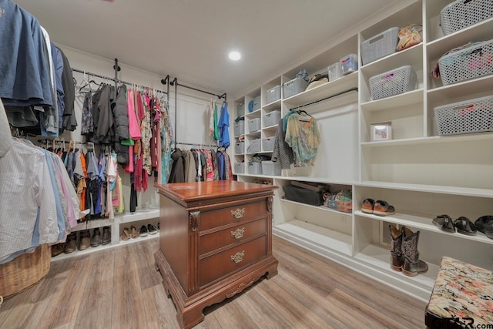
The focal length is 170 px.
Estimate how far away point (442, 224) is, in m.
1.177
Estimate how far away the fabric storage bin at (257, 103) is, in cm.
295.5
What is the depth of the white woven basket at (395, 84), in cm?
145.8
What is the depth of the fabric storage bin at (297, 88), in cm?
224.2
